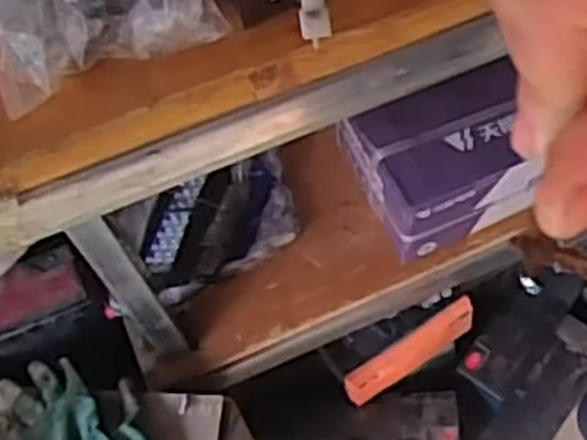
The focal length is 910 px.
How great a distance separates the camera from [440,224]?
0.97 m

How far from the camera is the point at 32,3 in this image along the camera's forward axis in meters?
0.58

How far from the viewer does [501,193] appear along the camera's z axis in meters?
0.99

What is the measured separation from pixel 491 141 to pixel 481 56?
12.15 inches

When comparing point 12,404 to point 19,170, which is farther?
point 12,404

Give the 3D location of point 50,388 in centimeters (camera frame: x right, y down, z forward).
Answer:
(-23.5, 16.3, 92.1)

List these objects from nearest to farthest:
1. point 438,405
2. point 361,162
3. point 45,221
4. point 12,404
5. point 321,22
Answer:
point 321,22 → point 45,221 → point 12,404 → point 361,162 → point 438,405

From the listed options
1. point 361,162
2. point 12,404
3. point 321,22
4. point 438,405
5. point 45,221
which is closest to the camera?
point 321,22

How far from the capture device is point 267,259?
3.411 feet

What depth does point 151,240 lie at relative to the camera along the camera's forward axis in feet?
3.40

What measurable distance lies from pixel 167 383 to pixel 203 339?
0.06 metres

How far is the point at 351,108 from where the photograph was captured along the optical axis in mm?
662

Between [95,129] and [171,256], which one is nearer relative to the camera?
[95,129]

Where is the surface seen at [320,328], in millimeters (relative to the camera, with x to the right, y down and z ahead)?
(31, 121, 1027)

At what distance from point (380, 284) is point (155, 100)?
1.613 ft

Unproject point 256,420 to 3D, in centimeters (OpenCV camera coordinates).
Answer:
(-4.5, 24.6, 113.5)

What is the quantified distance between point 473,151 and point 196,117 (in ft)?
1.42

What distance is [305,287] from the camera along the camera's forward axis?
1031 millimetres

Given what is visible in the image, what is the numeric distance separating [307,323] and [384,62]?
1.466 ft

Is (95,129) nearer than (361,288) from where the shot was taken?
Yes

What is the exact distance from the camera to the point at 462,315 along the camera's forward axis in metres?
1.13

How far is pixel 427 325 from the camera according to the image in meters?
1.11

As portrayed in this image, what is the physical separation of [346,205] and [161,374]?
0.934 ft
